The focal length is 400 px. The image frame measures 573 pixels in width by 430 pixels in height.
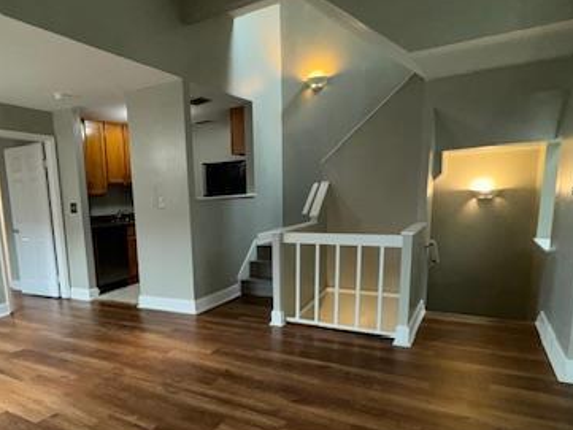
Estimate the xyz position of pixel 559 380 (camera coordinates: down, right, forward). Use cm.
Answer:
(108, 167, 285)

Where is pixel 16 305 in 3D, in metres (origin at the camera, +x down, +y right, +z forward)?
(1.11, -3.37, 4.31)

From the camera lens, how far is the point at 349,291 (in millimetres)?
5356

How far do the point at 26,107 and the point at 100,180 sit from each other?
1.25 m

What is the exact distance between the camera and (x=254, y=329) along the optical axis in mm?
3654

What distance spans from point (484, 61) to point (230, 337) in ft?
10.2

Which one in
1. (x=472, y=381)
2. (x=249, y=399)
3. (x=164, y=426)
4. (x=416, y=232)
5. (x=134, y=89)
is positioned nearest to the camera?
(x=164, y=426)

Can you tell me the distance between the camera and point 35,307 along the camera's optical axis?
4285 mm

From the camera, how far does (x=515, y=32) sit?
10.2 feet

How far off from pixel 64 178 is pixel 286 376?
12.5 feet

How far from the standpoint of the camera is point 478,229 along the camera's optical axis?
245 inches

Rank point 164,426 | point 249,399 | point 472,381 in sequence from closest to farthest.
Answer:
point 164,426 < point 249,399 < point 472,381

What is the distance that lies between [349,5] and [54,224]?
157 inches

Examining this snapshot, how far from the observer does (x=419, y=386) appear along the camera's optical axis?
2.65 meters

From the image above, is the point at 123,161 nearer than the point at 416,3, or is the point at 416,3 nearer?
the point at 416,3

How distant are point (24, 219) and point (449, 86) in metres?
5.22

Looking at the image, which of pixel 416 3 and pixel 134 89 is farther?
pixel 134 89

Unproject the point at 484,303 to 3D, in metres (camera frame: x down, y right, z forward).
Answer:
(1.31, 2.66, 6.22)

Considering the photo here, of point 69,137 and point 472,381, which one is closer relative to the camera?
point 472,381

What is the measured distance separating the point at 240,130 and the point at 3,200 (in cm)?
342

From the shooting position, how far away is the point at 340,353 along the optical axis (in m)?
3.15

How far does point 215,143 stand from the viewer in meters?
6.57

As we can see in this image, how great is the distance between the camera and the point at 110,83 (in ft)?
12.7
